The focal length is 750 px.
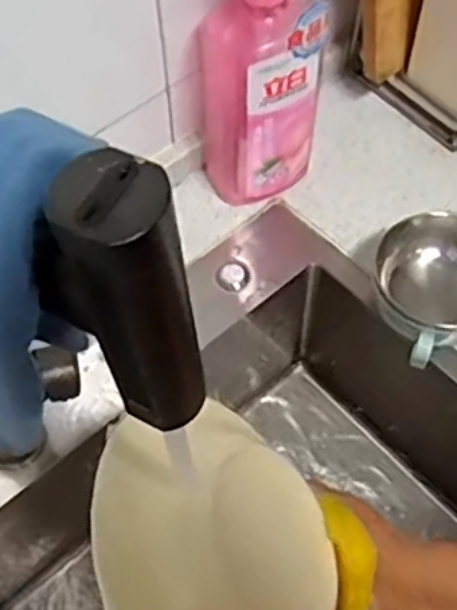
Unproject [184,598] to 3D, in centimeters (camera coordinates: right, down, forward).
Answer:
(-2.3, 15.1, 38.4)

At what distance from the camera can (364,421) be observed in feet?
2.623

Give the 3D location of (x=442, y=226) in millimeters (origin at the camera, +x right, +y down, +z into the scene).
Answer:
(177, -65, 627)

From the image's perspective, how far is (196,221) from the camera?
712 millimetres

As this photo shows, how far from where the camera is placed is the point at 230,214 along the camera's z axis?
28.17 inches

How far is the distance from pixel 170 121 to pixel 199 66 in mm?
71

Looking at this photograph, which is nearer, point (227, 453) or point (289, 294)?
point (227, 453)

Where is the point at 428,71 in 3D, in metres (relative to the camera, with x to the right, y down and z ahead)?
(0.186, -0.218, 0.708)

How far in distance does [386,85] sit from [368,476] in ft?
1.323

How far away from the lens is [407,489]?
0.763m

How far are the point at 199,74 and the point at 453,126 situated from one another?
0.271 m

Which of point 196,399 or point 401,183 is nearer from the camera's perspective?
point 196,399

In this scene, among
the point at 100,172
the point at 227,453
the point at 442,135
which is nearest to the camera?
the point at 100,172

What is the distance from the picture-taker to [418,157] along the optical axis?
2.430 feet

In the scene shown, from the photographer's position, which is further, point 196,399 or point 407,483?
point 407,483

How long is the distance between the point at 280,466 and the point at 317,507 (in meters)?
0.035

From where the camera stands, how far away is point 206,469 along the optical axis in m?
0.422

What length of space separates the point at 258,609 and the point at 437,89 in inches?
20.37

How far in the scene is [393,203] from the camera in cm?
71.3

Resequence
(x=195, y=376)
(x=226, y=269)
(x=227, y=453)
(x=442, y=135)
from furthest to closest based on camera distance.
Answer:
(x=442, y=135)
(x=226, y=269)
(x=227, y=453)
(x=195, y=376)

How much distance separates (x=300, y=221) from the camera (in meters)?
0.710

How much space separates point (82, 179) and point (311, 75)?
0.451 metres

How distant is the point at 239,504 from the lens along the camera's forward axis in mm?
427
